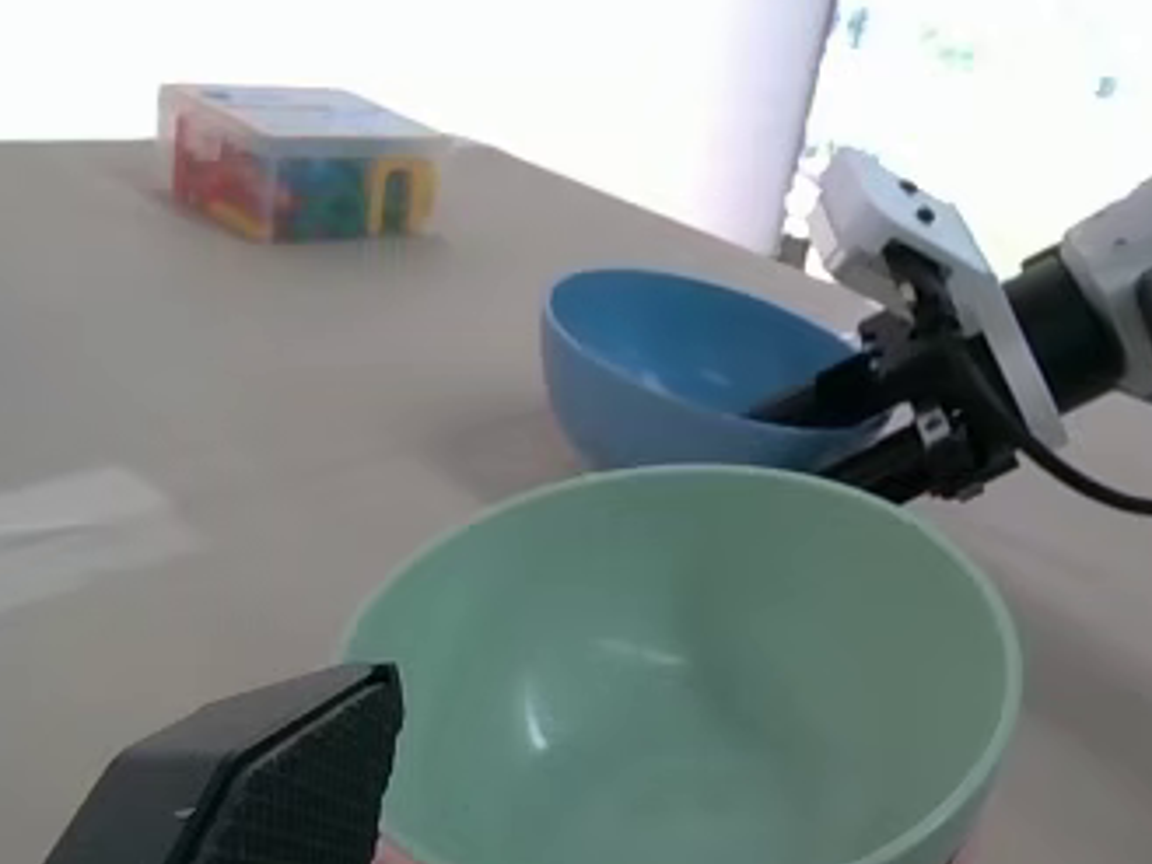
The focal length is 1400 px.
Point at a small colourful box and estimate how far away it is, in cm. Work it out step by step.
Position in the image: (278, 162)
Edges: (163, 160), (436, 170)
Size in pixels = sqrt((436 - 163)^2 + (170 - 160)^2) = 273 px
Real size: about 13.8 cm
Distance = focal length * real size / size in pixels = 1400 * 13.8 / 273 = 70.8 cm
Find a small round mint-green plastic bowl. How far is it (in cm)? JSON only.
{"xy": [716, 701], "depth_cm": 31.8}
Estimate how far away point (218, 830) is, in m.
0.070
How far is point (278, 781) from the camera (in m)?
0.078
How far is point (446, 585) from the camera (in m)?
0.290
